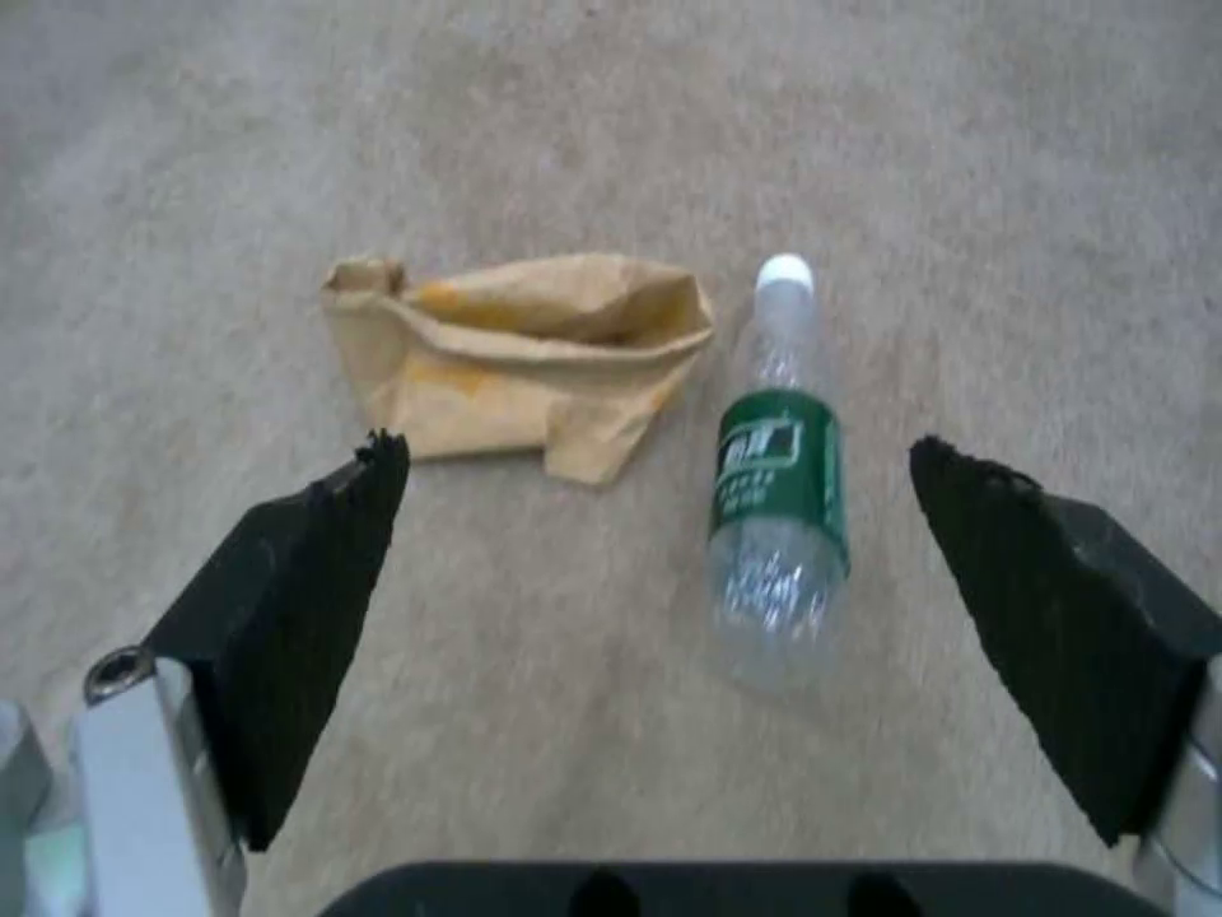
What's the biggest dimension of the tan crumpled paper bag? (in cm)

About 17.2 centimeters

